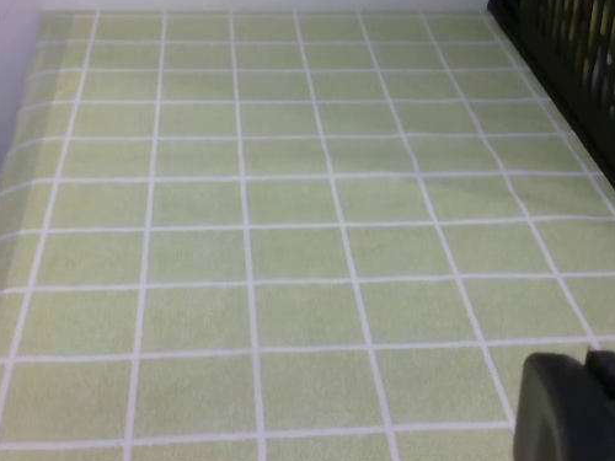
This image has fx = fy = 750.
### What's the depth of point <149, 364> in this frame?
Around 303 mm.

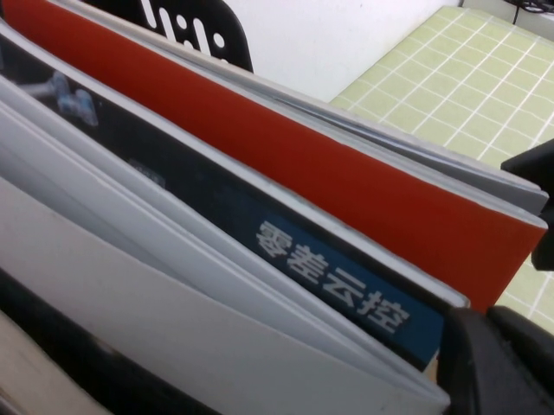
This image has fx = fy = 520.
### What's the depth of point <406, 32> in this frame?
Around 810 mm.

